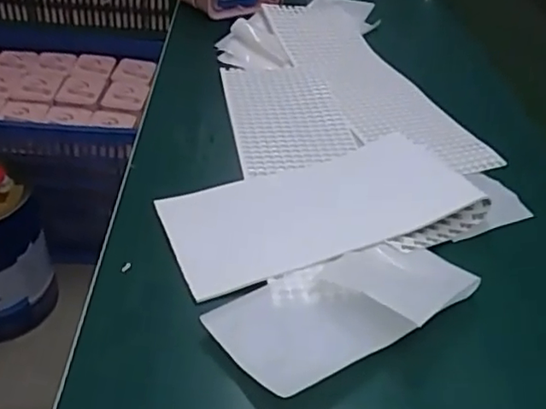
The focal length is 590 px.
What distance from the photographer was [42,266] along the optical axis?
46.29 inches

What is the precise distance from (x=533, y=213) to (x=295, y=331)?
273 millimetres

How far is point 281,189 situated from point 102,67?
3.402ft

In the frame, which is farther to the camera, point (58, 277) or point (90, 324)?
point (58, 277)

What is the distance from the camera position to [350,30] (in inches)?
32.17

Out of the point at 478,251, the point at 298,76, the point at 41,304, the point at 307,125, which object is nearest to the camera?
the point at 478,251

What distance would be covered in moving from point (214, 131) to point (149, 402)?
1.041 ft

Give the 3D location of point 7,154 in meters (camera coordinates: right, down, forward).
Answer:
(-0.544, -0.103, 1.234)

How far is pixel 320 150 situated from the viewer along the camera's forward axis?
592 millimetres

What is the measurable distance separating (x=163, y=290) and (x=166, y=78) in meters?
0.364

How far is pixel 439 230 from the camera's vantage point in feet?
1.646

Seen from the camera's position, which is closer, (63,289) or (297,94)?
(297,94)

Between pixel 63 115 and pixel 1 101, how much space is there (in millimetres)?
154

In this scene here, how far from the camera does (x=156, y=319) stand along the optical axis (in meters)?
0.419

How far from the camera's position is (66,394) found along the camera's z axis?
0.361 metres

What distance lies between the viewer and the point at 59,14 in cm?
144.6

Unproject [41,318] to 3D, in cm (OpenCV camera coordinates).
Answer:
(-49.0, 24.3, 126.4)

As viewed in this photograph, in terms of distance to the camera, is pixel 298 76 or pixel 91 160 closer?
pixel 298 76

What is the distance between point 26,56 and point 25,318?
1.992 feet

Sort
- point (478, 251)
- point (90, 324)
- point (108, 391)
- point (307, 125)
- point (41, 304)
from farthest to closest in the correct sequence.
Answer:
point (41, 304), point (307, 125), point (478, 251), point (90, 324), point (108, 391)

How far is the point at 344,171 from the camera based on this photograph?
1.841ft

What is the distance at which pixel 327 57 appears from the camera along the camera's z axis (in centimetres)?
75.1

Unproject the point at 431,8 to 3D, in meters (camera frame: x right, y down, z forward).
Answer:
(0.244, -0.300, 0.910)
